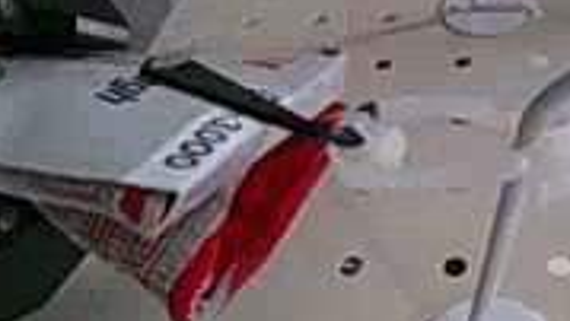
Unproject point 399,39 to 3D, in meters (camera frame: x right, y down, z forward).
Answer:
(0.044, -0.046, 0.259)

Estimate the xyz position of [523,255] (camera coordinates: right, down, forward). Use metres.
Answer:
(0.065, 0.027, 0.183)

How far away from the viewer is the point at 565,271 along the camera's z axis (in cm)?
17.6

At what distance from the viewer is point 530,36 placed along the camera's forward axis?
0.797 feet

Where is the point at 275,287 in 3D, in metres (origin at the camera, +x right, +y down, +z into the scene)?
(-0.002, 0.035, 0.196)

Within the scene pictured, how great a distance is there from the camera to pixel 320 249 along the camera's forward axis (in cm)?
20.1

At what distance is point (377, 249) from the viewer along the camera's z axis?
0.196m

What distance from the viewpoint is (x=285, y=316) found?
18.9cm

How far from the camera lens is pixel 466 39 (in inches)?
9.85

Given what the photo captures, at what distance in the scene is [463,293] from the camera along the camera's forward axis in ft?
0.590

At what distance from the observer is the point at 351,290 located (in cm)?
18.9

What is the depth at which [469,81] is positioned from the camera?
234 millimetres
